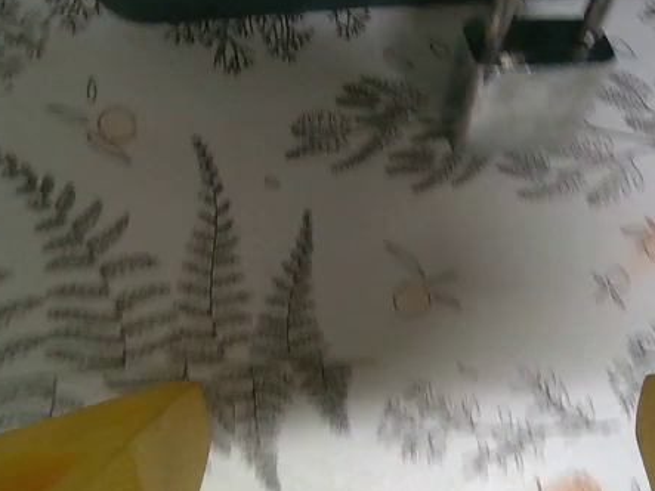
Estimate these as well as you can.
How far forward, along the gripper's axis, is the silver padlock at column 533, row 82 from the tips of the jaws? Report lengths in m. 0.040 metres.
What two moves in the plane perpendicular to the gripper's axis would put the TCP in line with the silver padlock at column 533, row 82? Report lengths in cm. Right by 2.1 centimetres, up by 4.3 centimetres.
